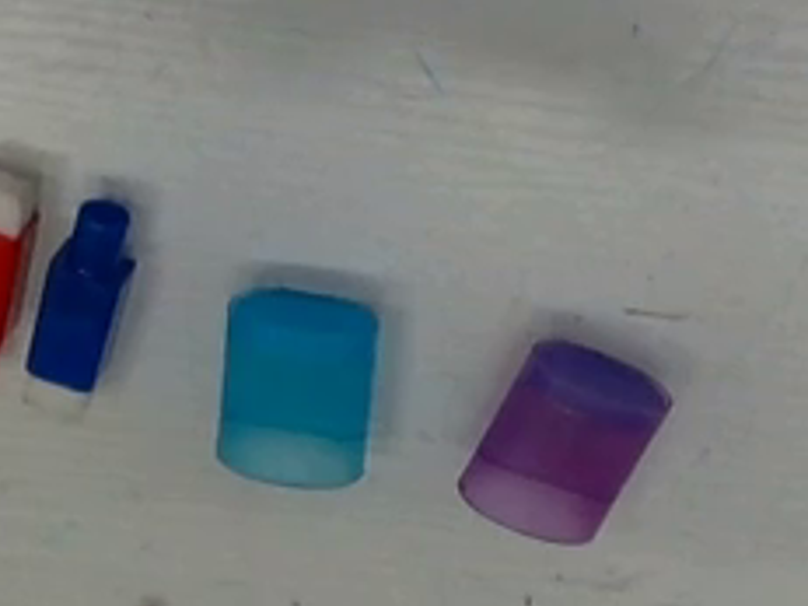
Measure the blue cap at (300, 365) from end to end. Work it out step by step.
True size ≈ 3.4 cm
Opposite edges: (289, 486), (307, 290)
Apparent size = √((307 − 289)² + (486 − 290)²) = 197 px
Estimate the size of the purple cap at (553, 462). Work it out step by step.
True size ≈ 3.4 cm
Opposite edges: (517, 530), (611, 358)
Apparent size = √((611 − 517)² + (530 − 358)²) = 196 px
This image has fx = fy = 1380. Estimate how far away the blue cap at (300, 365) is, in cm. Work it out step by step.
Depth = focal length × true size ÷ apparent size = 1380 × 3.4 ÷ 197 = 23.8 cm
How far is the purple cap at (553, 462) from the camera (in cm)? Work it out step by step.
Depth = focal length × true size ÷ apparent size = 1380 × 3.4 ÷ 196 = 23.9 cm
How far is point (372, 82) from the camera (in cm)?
21.5
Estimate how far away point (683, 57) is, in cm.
20.6
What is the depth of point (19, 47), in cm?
22.1
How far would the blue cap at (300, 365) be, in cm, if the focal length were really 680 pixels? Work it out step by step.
Depth = focal length × true size ÷ apparent size = 680 × 3.4 ÷ 197 = 11.7 cm
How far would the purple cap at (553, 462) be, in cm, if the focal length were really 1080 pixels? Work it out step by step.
Depth = focal length × true size ÷ apparent size = 1080 × 3.4 ÷ 196 = 18.7 cm
